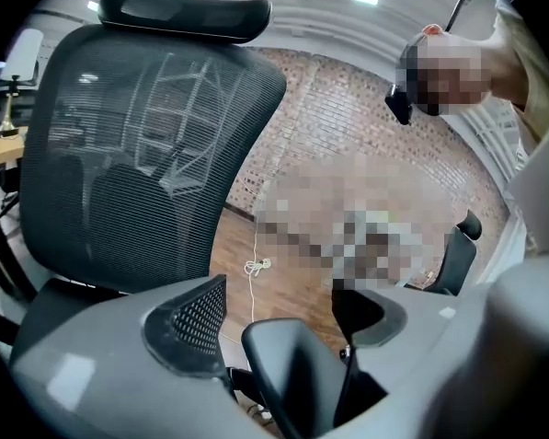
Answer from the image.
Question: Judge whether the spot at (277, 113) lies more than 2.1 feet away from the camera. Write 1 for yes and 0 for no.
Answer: 1

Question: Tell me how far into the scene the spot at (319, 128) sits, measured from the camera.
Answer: approximately 4.3 feet

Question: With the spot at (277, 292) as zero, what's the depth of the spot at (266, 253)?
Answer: approximately 1.2 feet

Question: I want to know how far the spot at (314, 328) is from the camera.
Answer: approximately 2.6 feet

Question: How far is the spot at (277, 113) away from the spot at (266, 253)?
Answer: approximately 5.1 feet

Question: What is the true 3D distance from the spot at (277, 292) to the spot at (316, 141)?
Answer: approximately 5.0 feet

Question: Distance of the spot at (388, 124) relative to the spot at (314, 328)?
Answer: approximately 6.8 feet

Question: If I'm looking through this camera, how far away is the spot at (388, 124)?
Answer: approximately 3.5 feet

